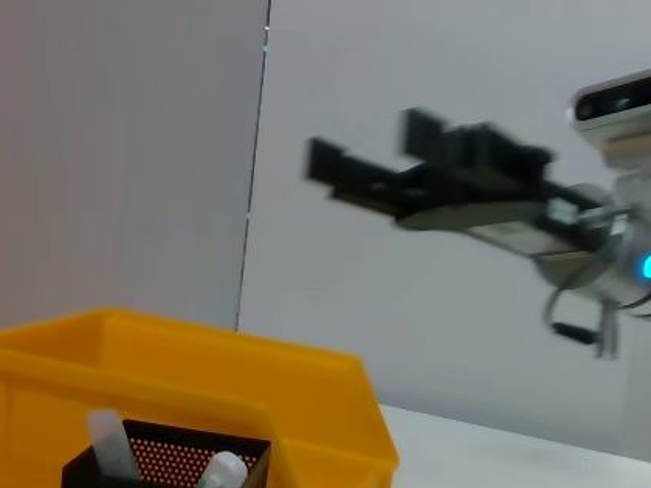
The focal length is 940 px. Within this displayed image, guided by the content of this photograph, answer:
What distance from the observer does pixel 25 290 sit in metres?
0.672

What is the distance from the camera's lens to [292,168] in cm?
96.9

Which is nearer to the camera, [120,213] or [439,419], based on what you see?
[120,213]

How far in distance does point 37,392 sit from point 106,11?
0.329m

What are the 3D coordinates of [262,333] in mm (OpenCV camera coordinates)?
(-66, 94, 989)

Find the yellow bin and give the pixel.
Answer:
(132, 364)

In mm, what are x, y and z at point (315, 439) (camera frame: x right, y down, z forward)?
(-6, 123, 587)

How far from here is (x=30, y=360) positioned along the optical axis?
0.499 meters

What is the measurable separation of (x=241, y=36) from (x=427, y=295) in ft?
1.009

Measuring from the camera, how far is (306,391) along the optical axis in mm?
587

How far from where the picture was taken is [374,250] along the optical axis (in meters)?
0.950

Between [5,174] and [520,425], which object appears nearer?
[5,174]

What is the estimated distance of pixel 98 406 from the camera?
1.611ft

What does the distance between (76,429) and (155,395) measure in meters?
0.055

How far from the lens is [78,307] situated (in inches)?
28.81

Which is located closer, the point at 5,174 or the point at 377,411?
the point at 377,411

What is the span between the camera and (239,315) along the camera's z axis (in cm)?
99.4

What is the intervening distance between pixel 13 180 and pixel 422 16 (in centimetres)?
44.4
